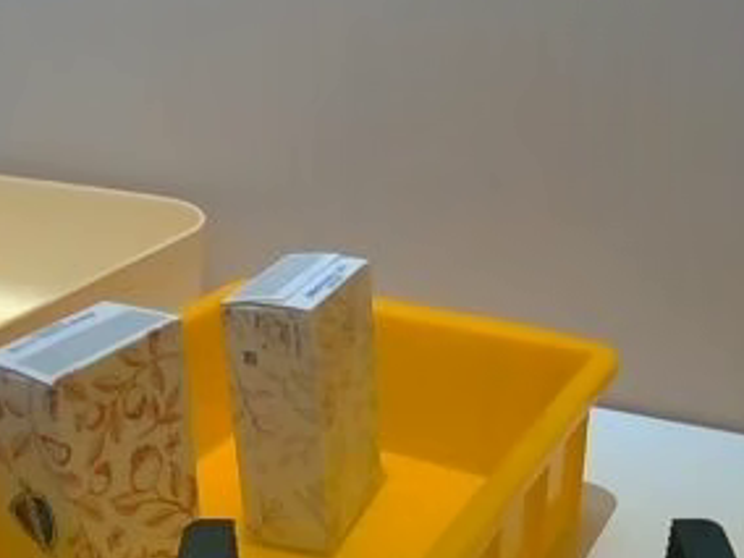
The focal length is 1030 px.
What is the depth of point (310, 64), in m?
0.520
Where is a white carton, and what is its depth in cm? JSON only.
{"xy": [297, 323], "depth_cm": 35.1}
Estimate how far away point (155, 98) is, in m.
0.563
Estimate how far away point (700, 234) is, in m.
0.476
